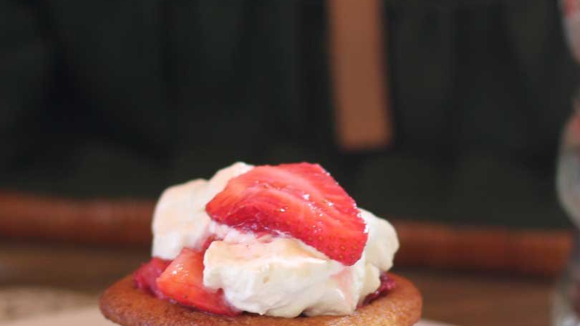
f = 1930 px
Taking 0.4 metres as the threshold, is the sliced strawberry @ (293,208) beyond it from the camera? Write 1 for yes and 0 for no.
1
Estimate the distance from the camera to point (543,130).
Around 0.798 metres.
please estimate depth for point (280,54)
Looks like 0.787 metres.
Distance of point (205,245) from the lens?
Somewhere near 0.524 metres.
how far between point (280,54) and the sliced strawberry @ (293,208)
Around 0.283 metres, point to point.
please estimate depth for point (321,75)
Maybe 0.801 metres.
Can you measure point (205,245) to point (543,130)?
Around 0.303 metres.
